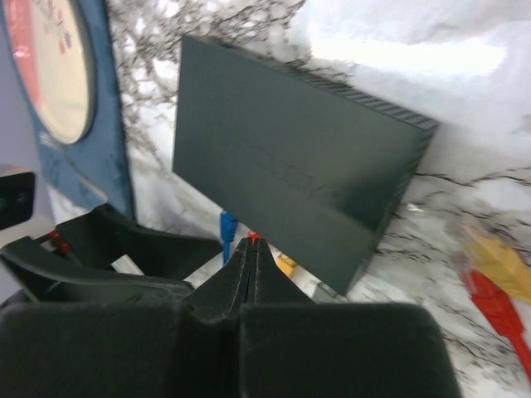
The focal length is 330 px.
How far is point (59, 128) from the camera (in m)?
0.409
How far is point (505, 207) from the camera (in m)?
0.139
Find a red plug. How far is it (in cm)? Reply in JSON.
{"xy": [491, 300], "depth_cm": 14.3}
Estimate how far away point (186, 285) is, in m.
0.226
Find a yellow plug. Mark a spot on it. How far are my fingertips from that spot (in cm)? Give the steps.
Where the fingertips would meet: pixel (254, 243), depth ≈ 14.9 cm
Yellow plug: pixel (290, 267), depth ≈ 21.5 cm
Ahead = object depth − fingertip depth = 21.5 − 14.9 = 6.6 cm
Right of the fingertips ≈ 2.1 cm
Down from the fingertips ≈ 2.4 cm
Total distance = √(ahead² + right² + down²) = √(6.6² + 2.1² + 2.4²) = 7.3 cm
